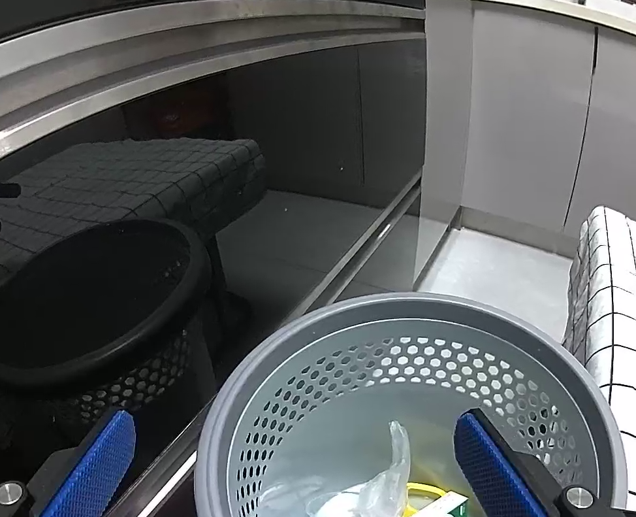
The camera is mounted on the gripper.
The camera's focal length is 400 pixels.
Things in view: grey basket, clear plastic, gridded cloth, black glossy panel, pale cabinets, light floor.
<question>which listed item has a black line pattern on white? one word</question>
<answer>cloth</answer>
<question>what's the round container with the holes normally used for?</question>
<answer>holding trash</answer>
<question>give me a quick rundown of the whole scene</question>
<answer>A grey basket with holes in its sides sits by a glossy black panel with metal trim, with some clear plastic and a yellow item inside it. Blue-padded gripper fingers show at the bottom of the frame. Pale cabinets and a white cloth with a black grid pattern are in the background.</answer>
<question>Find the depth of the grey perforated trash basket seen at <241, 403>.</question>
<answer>23.6cm.</answer>
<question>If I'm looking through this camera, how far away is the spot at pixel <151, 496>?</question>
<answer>25.9cm.</answer>
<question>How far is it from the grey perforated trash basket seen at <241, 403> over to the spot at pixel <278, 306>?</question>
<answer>15.8cm.</answer>
